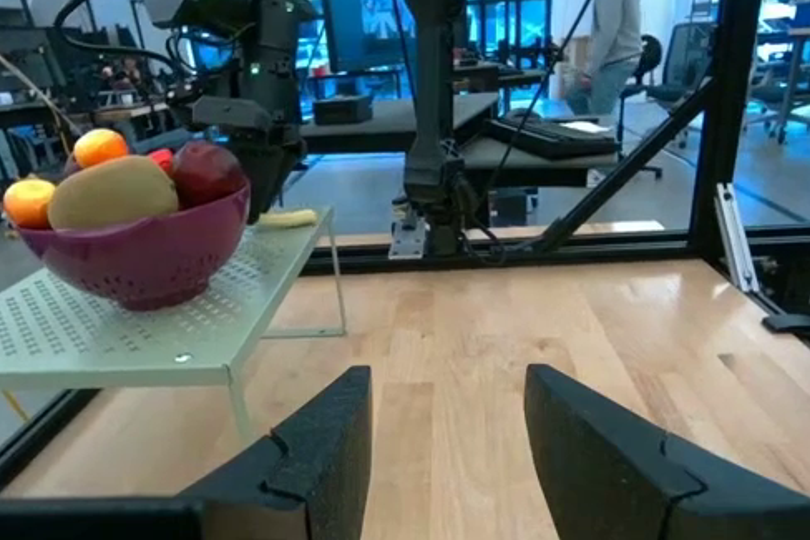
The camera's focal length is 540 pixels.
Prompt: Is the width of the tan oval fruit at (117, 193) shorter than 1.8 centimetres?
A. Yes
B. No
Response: B

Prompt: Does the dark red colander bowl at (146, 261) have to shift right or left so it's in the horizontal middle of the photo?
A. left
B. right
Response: B

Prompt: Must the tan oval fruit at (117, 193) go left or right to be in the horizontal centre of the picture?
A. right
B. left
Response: A

